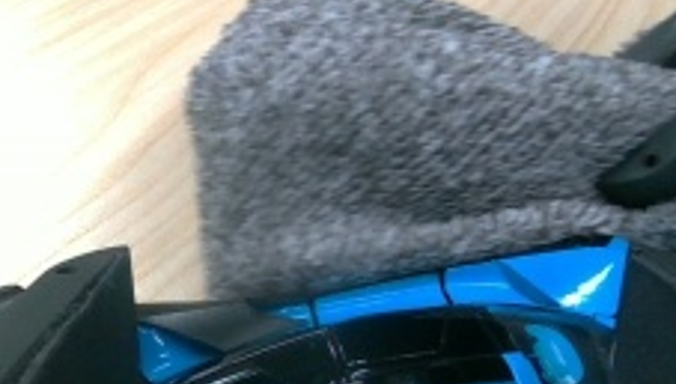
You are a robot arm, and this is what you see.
Input: Find the difference in distance from the camera, the spot at x=552, y=370 versus the spot at x=46, y=308. Use millimeters.
Output: 30 mm
Input: Determine the distance from the spot at x=543, y=299 to the spot at x=287, y=147. Use millimeters.
Output: 56 mm
Input: Estimate depth: the spot at x=543, y=299. Use millimeters.
Output: 115 mm
